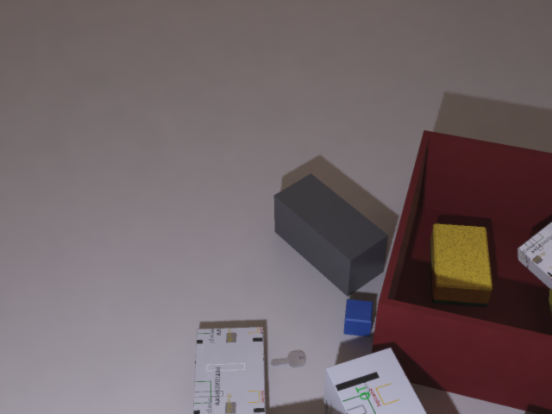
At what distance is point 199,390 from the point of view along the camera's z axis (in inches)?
31.44

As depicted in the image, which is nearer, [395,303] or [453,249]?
[395,303]

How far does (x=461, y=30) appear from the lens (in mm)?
1279

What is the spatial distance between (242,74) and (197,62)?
0.252 ft

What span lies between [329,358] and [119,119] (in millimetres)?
489

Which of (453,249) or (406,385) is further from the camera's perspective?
(453,249)

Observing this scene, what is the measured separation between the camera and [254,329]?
849 millimetres

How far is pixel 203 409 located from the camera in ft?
2.572

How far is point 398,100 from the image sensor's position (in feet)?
3.796

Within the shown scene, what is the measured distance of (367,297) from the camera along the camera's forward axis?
2.983 ft

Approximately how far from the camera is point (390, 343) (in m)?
0.795

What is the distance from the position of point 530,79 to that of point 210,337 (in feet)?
2.136

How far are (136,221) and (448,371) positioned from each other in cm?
42.4

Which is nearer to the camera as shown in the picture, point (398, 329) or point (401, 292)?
point (398, 329)

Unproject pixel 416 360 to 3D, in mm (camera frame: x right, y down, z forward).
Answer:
(140, 153, 801)

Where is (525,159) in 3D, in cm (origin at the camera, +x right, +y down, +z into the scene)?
(28.2, -5.4, 90.4)

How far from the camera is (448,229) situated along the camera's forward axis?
3.057 ft
